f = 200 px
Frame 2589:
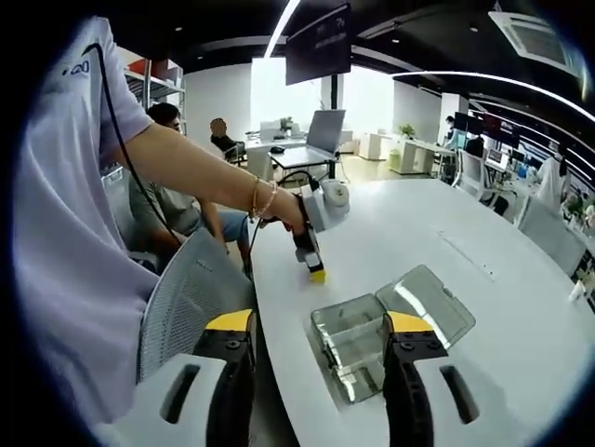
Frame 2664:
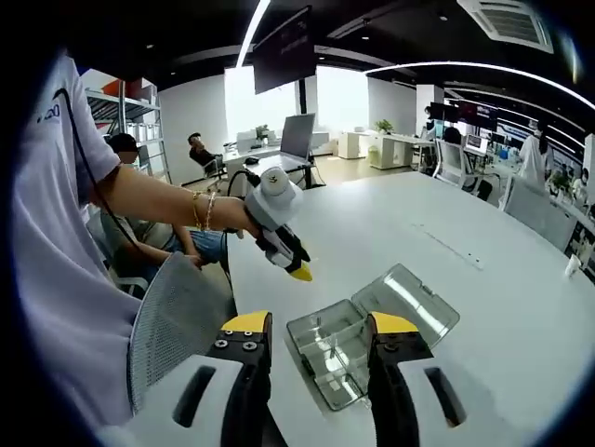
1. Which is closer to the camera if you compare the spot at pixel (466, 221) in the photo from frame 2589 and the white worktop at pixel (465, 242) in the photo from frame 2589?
The white worktop at pixel (465, 242) in the photo from frame 2589
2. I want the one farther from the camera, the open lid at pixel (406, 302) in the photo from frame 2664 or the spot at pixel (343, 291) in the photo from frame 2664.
The spot at pixel (343, 291) in the photo from frame 2664
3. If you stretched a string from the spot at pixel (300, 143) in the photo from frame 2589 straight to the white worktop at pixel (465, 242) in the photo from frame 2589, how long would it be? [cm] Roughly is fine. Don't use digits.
Two hundred seven centimetres
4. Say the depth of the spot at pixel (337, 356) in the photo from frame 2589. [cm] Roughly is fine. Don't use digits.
Twenty-two centimetres
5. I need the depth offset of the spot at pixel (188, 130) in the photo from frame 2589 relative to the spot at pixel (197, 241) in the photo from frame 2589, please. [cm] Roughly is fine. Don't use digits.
Three hundred fourteen centimetres
